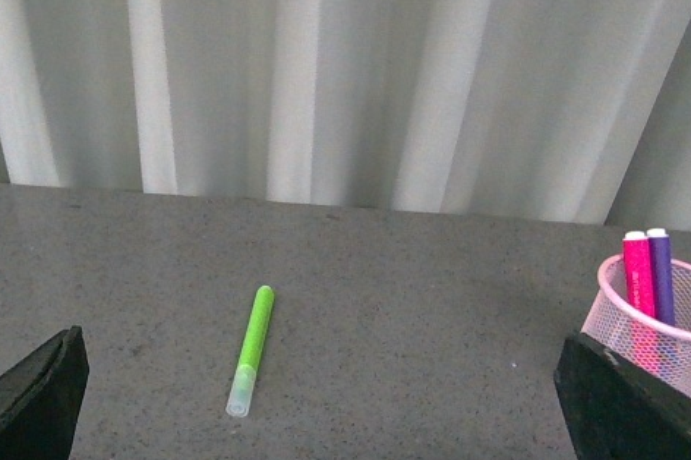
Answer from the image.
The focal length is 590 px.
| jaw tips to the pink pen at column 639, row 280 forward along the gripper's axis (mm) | 239 |
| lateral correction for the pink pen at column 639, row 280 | right |
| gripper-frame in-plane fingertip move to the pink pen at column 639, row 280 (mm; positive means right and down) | [241, 152] |
